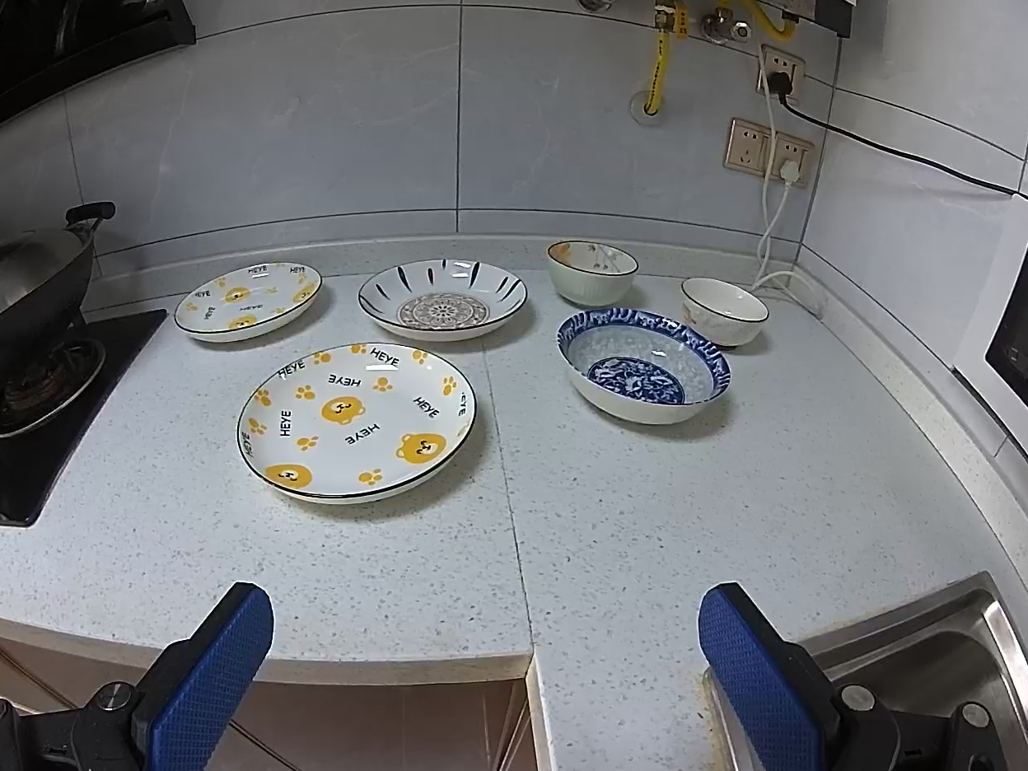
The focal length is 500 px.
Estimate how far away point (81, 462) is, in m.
0.382
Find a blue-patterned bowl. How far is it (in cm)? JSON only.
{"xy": [639, 366], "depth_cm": 48.2}
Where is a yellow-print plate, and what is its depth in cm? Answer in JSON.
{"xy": [351, 425], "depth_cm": 42.1}
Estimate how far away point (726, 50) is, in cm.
48.0
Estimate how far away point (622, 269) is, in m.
0.616
